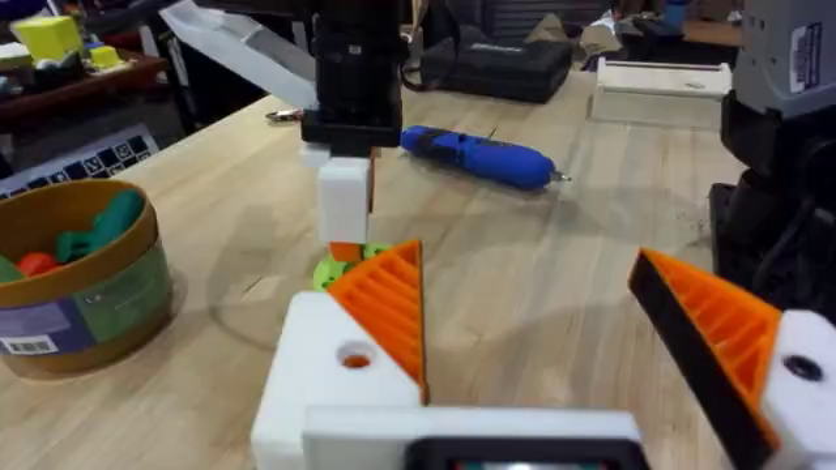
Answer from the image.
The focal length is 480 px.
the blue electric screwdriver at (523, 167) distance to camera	53.0 cm.
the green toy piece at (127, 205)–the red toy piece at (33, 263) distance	8.4 cm.
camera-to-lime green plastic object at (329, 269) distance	41.8 cm.
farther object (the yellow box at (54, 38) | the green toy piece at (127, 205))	The yellow box.
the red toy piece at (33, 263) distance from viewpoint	36.2 cm.
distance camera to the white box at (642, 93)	67.6 cm.
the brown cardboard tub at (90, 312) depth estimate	33.3 cm.
